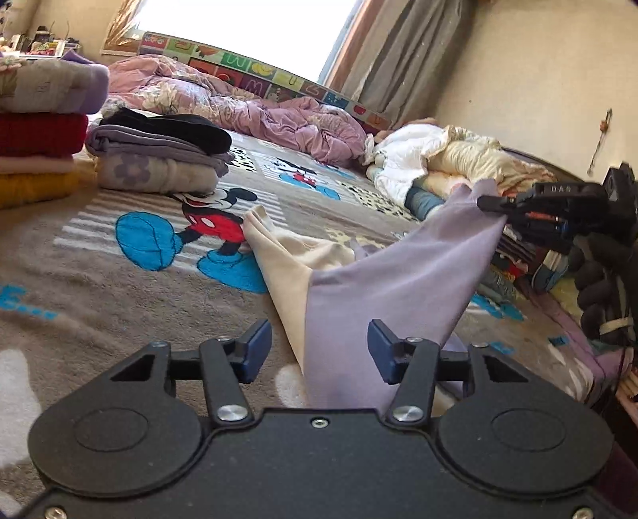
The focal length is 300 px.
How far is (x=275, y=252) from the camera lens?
31.6 centimetres

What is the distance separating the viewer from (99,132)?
0.972ft

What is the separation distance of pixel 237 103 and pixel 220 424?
5.187 ft

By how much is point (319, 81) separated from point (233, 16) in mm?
755

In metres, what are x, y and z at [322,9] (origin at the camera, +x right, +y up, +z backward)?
(0.009, 1.653, -1.480)

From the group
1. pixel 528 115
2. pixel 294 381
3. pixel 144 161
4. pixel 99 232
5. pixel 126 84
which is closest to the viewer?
pixel 294 381

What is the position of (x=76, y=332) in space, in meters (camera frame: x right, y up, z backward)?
(-0.177, -0.054, -0.155)

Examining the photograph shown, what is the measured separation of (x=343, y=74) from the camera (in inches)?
67.42

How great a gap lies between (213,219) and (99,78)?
0.858ft

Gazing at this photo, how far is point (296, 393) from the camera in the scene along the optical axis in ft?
0.689

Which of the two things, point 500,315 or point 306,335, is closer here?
point 306,335

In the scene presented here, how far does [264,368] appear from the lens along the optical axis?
219mm

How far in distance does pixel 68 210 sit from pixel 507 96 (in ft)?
6.905

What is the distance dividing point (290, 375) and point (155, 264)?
0.173 m

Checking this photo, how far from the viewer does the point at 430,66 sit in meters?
1.720

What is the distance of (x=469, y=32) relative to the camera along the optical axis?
5.375 ft

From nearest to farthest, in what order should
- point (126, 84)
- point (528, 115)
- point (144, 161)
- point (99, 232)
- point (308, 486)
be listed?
point (308, 486) < point (99, 232) < point (144, 161) < point (126, 84) < point (528, 115)

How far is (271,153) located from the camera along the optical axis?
1130 millimetres

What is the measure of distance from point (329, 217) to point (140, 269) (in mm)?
449

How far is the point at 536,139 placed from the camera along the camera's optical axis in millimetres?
1234

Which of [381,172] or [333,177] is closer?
[333,177]

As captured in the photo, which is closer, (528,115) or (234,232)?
(234,232)

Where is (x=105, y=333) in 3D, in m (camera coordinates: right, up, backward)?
(-0.158, -0.056, -0.171)
